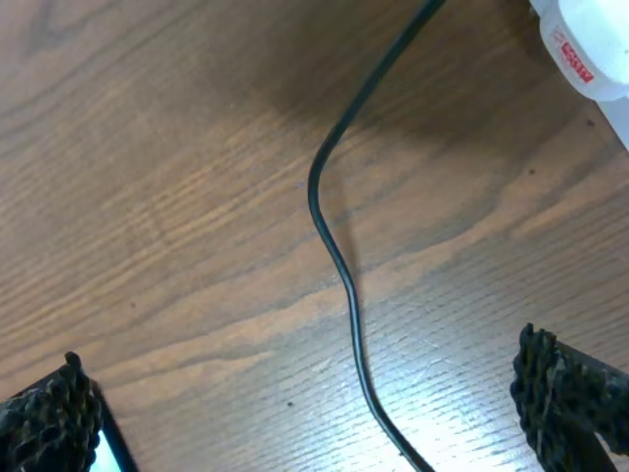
### What's the distance from my viewpoint to pixel <105, 81> (inches)?
It's about 9.9 inches away.

### What's the camera's distance to pixel <70, 125> (inches)?
I'd say 10.1 inches.

### Pixel <70, 125> to pixel <105, 81>, how far (inches)?
roughly 1.4 inches

### Say how far pixel <454, 25> is from pixel <413, 135>. Report lengths in inches.
~2.2 inches

### Can you tell how far pixel <413, 320> is from the camera (inches)?
8.7 inches, roughly.

### What's the range from the camera to pixel <413, 135> (inches)?
8.6 inches from the camera.

### what is distance of pixel <615, 366> to the camera
Report lengths in inches.
Close to 8.1 inches.

